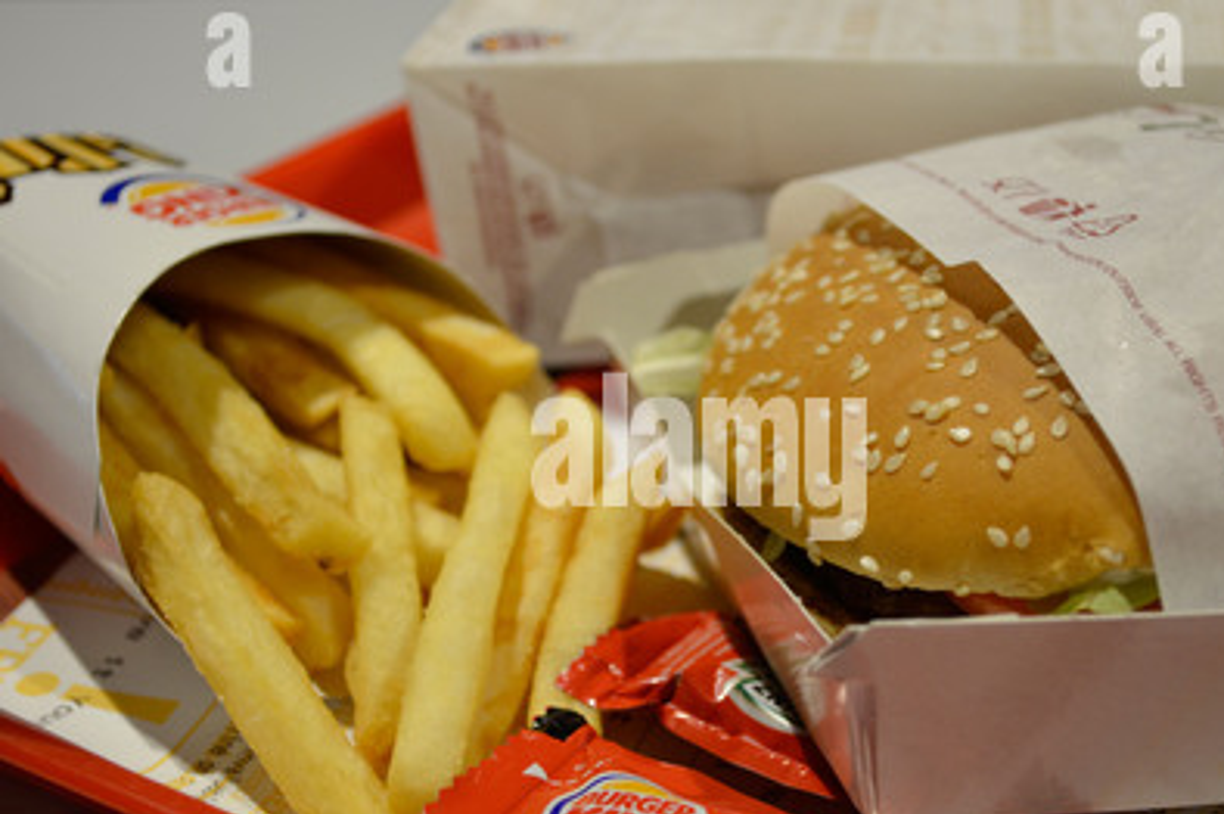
The spot at (1104, 669) vs the pile of french fries: is the first one farther from the camera?
(1) Yes
(2) No
Answer: 2
how far away is the french fry located at (464, 616) from the camera in this shot
(1) 5 cm
(2) 29 cm
(3) 17 cm
(4) 10 cm
Answer: 2
What is the distance between the camera and the burger?
(1) 57 cm
(2) 28 cm
(3) 40 cm
Answer: 2
Quick check: how far is the burger located at (930, 436) from the pile of french fries located at (349, 523)?
(1) 15 cm
(2) 40 cm
(3) 9 cm
(4) 25 cm
Answer: 3
i need the depth for the spot at (834, 405)
(1) 29 cm
(2) 14 cm
Answer: 1
What's the spatial distance between the french fry located at (464, 616) and the spot at (1085, 713)?
(1) 5 cm
(2) 3 cm
(3) 10 cm
(4) 2 cm
Answer: 3
How far does the camera sit from the spot at (175, 539)?
(1) 43 cm
(2) 29 cm
Answer: 2
